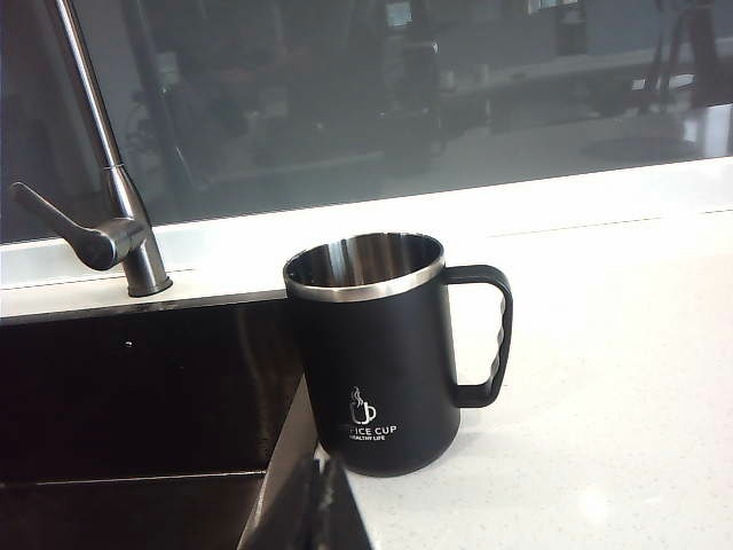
What's the distance between point (704, 64) and the mug at (384, 356), in inches? Reply in plain English.
~20.1 inches
What's the distance between point (54, 190) and point (70, 283), in inches? Reply in plain English.
~4.5 inches
What's the distance between point (365, 189) and point (160, 308), in inches? Reply in plain English.
~10.3 inches
What's the distance between point (599, 150) and point (20, 110), in inches? Reply in plain English.
~26.1 inches
What's the range from the camera to the mug at (384, 356), in inches? Reply in plain English.
Approximately 9.6 inches.
How far into the scene is point (70, 283), counting from the camera, in inches? Reply in plain English.
About 25.7 inches.
